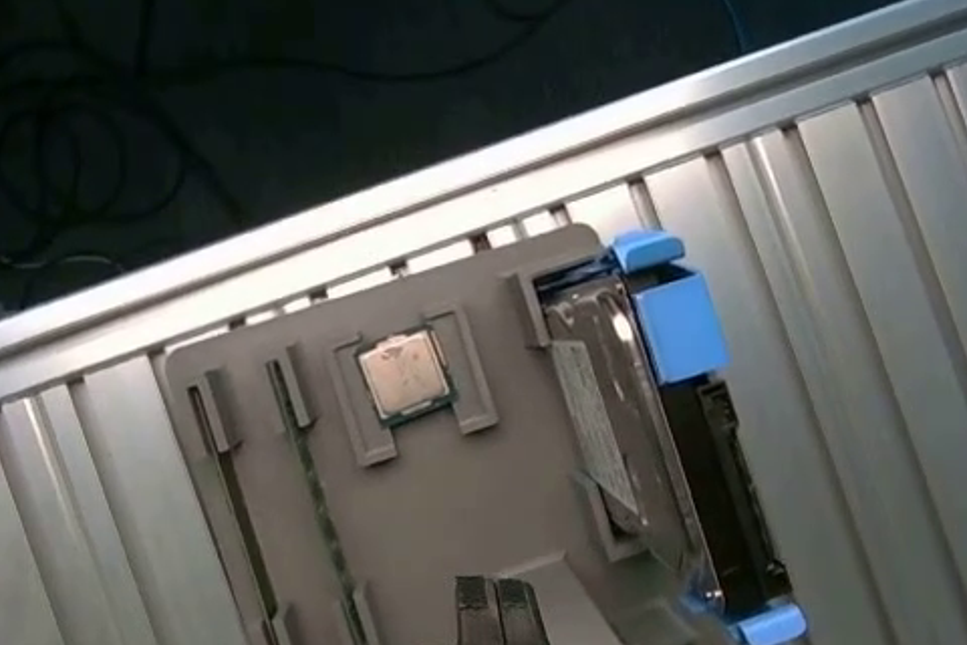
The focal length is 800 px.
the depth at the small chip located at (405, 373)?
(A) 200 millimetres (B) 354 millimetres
(B)
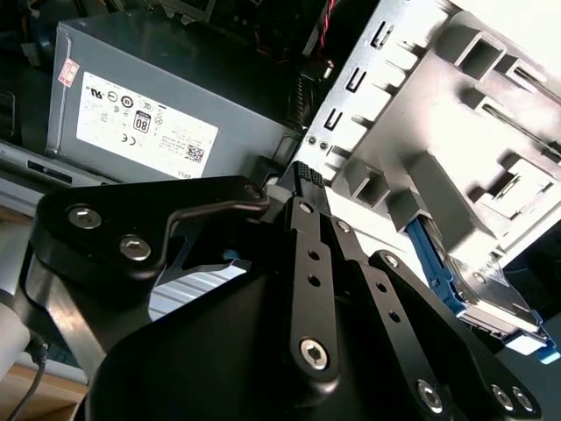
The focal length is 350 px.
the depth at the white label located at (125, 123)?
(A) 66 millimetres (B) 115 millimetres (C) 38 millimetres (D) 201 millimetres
(D)
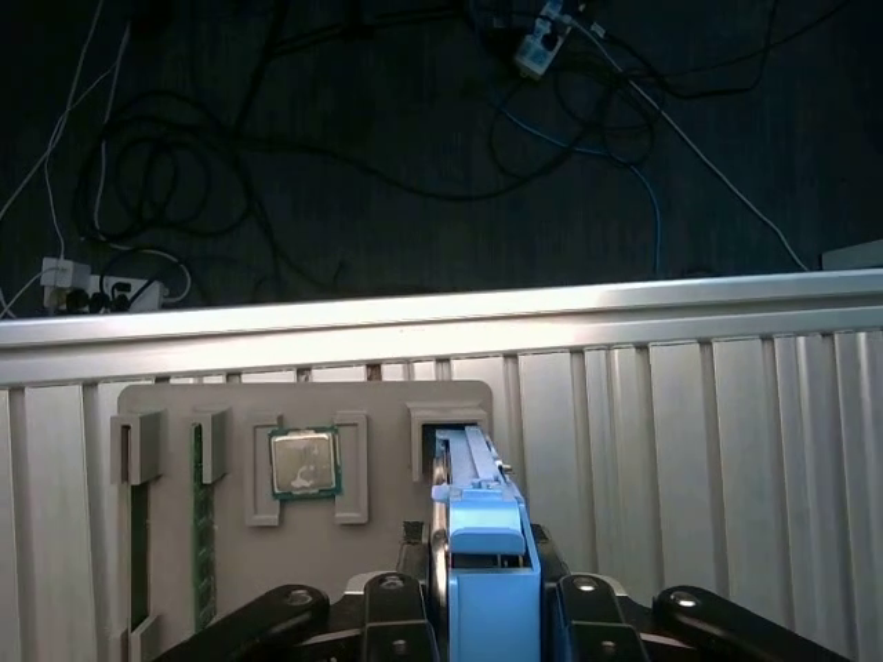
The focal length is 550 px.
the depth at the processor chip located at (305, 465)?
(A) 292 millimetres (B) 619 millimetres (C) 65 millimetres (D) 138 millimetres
(A)
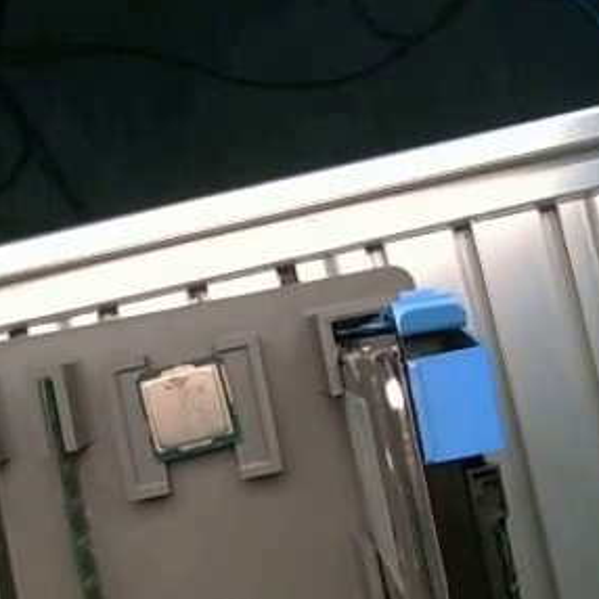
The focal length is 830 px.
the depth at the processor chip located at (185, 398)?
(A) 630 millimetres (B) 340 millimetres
(B)
